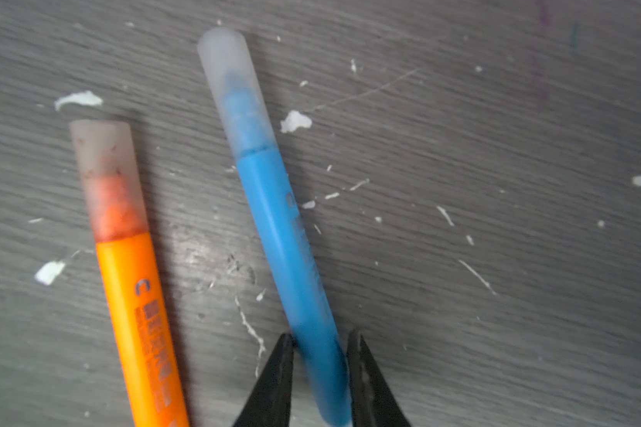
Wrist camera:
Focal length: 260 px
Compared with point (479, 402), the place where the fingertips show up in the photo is higher.
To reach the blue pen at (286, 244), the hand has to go left.
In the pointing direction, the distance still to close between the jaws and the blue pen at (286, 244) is 0.7 cm.
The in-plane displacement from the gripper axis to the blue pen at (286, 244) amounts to 1.1 cm left and 3.7 cm up.
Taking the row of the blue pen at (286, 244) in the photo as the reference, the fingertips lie below it.
